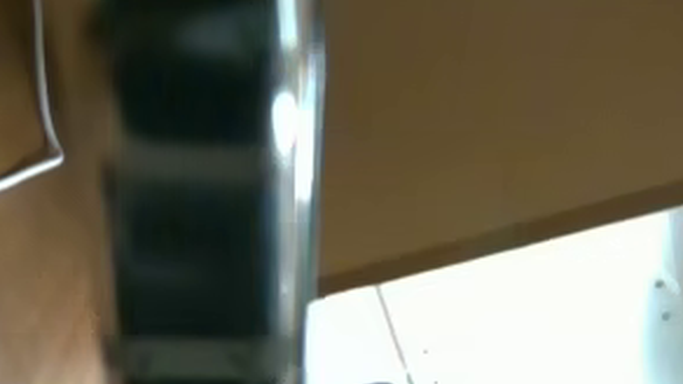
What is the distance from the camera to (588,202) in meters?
0.957

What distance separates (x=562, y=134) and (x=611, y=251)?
2416 mm

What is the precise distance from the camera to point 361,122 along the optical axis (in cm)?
89.5

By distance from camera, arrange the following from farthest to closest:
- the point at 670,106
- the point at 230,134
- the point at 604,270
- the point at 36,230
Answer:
the point at 604,270 > the point at 670,106 > the point at 36,230 > the point at 230,134

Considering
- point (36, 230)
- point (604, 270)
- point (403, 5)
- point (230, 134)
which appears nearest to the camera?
point (230, 134)

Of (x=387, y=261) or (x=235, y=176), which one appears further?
(x=387, y=261)

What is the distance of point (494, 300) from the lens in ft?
10.338

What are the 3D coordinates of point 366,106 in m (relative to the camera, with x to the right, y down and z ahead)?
(0.025, -0.097, 0.890)

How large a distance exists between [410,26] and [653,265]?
2.676m

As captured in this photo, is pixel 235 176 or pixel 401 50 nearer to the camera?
pixel 235 176

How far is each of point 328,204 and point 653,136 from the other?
0.387 m

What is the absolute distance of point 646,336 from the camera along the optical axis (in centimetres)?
331.7

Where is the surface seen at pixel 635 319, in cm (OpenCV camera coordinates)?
(120.8, 53.5, 328.9)

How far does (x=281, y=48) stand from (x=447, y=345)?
3221 mm

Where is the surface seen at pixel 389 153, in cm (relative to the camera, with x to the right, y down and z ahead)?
(5.3, -4.4, 91.0)

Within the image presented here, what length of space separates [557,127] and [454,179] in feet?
0.427

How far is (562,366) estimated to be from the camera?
10.857 ft

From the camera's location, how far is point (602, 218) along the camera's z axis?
0.963 metres

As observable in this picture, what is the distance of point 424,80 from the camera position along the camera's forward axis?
88.8 centimetres

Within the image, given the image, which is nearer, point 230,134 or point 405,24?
point 230,134

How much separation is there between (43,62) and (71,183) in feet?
0.484

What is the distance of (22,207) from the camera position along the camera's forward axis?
648 mm

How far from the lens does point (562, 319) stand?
3.235m
